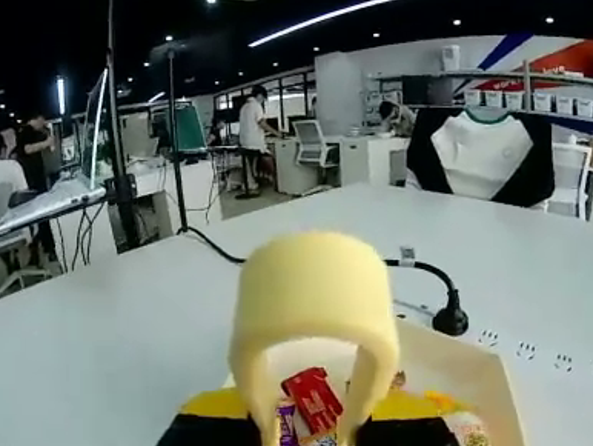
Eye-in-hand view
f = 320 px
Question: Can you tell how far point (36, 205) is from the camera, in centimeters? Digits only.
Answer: 54.3

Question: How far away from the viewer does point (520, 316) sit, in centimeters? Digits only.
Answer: 27.5

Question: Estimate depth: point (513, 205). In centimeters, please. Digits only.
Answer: 71.5

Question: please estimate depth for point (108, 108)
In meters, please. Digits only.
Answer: 0.656

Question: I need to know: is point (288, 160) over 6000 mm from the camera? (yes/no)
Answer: no

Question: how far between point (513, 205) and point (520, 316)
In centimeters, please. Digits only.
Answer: 57.2

